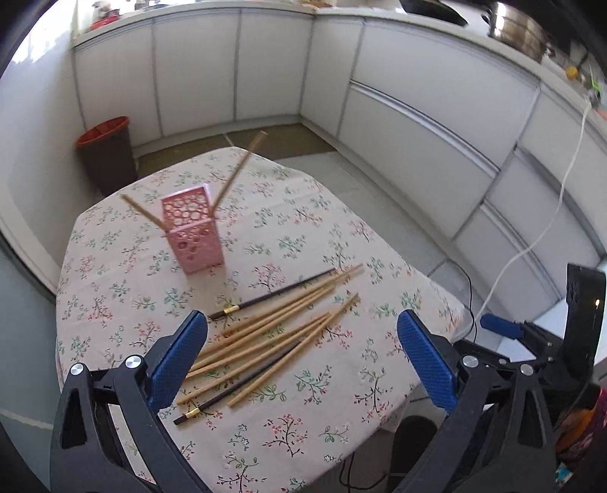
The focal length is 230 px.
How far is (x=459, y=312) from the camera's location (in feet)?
1.132

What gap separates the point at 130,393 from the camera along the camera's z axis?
0.047 meters

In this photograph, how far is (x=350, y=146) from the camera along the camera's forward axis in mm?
1018

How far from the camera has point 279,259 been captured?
365 millimetres

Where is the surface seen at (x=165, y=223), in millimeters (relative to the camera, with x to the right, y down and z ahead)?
(-174, -31, 258)

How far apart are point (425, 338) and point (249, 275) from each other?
287mm

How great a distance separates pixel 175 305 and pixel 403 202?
0.897 metres

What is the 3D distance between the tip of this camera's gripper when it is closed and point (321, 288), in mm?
213

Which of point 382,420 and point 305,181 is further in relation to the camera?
point 305,181

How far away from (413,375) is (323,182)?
839 mm

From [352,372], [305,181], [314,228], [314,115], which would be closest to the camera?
[352,372]

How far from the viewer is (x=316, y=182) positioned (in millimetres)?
513

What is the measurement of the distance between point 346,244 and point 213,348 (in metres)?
0.271

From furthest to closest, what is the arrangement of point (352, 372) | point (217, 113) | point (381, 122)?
point (217, 113)
point (381, 122)
point (352, 372)

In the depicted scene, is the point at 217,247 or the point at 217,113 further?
the point at 217,113

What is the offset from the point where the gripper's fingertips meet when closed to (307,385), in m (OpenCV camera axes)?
(0.004, 0.133, 0.121)

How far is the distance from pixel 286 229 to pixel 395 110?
68.9 cm

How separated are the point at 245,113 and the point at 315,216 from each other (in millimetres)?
1014

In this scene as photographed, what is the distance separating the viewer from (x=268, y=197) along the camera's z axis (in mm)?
455

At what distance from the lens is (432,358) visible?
74 mm

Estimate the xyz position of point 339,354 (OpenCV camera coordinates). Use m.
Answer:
(0.047, 0.139, 0.282)

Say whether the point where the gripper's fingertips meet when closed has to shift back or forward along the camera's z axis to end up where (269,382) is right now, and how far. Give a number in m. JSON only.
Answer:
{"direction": "forward", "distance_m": 0.118}

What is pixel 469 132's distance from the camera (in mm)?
512

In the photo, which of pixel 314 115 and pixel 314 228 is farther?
pixel 314 115

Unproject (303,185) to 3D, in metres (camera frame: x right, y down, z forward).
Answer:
(-0.001, -0.136, 0.496)

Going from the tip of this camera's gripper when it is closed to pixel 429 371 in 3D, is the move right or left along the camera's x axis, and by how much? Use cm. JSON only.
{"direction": "right", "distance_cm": 5.1}

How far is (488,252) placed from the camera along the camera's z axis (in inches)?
23.10
